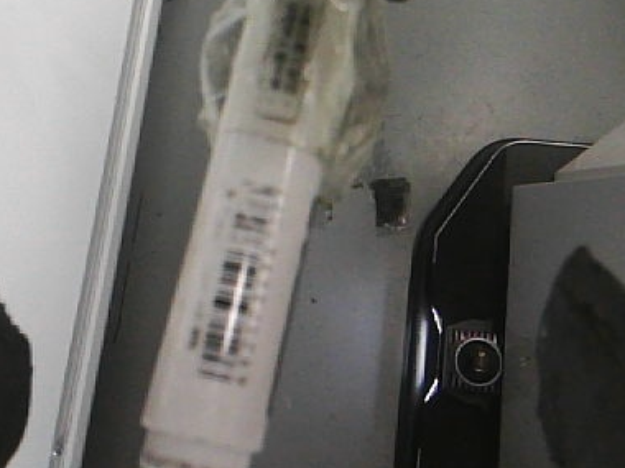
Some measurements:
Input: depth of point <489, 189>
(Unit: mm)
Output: 958 millimetres.
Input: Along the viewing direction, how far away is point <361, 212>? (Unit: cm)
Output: 110.0 centimetres.
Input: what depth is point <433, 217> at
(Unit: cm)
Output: 103.0 centimetres.
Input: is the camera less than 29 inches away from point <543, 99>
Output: No.
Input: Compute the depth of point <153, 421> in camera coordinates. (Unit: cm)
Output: 9.4 centimetres.
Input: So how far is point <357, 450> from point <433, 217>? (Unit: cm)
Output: 31.3 centimetres.
